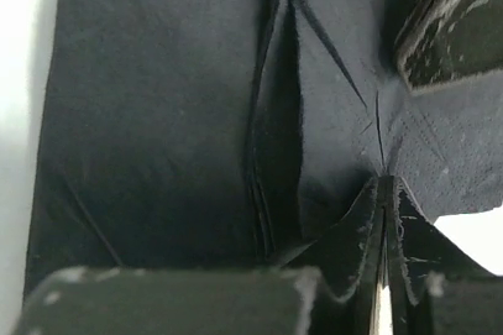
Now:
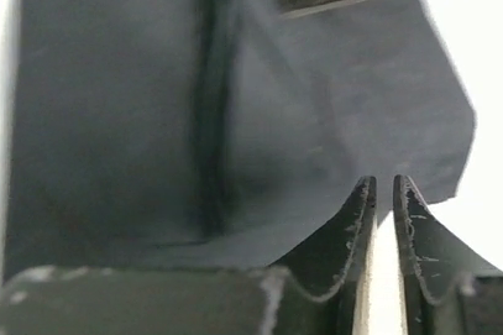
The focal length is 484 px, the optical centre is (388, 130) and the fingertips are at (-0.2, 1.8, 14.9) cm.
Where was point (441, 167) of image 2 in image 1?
[486, 174]
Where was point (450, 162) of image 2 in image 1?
[495, 170]
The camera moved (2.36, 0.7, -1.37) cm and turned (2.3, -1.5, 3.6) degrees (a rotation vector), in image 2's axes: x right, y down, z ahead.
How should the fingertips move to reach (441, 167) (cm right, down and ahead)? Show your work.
Same point in image 1: (486, 174)
Lens distortion: small
Without the rotation = (486, 174) rotated by (-2.3, 1.5, -3.6) degrees = (503, 187)
Parallax in x = 503 - 441 = 62 px
Pixels from centre = 503 - 388 = 115 px
Depth = (focal length · move right - pixels from centre · move ahead) / parallax = (484 · 2.36 - 115 · (-1.37)) / 62 = (1142.24 - (-157.55)) / 62 = 1299.79 / 62 = 21.0 cm
Right of the camera = (x - centre x) · depth / focal length = (441 - 388) · 21.0 / 484 = 2.3 cm
Down from the camera = (y - centre y) · depth / focal length = (167 - 130) · 21.0 / 484 = 1.6 cm
Offset = (right, down, depth) - fingertips = (2.3, 1.6, 21.0) - (-0.2, 1.8, 14.9) = (2.5, -0.2, 6.1) cm
Between the fingers? no
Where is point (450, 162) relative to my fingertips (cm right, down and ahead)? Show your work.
Same point in image 1: (495, 170)
Lens distortion: small
Without the rotation = (495, 170) rotated by (-2.3, 1.5, -3.6) degrees = (512, 183)
Parallax in x = 512 - 450 = 62 px
Pixels from centre = 512 - 388 = 124 px
Depth = (focal length · move right - pixels from centre · move ahead) / parallax = (484 · 2.36 - 124 · (-1.37)) / 62 = (1142.24 - (-169.88)) / 62 = 1312.12 / 62 = 21.2 cm
Right of the camera = (x - centre x) · depth / focal length = (450 - 388) · 21.2 / 484 = 2.7 cm
Down from the camera = (y - centre y) · depth / focal length = (162 - 130) · 21.2 / 484 = 1.4 cm
Offset = (right, down, depth) - fingertips = (2.7, 1.4, 21.2) - (-0.2, 1.8, 14.9) = (2.9, -0.4, 6.3) cm
Between the fingers? no
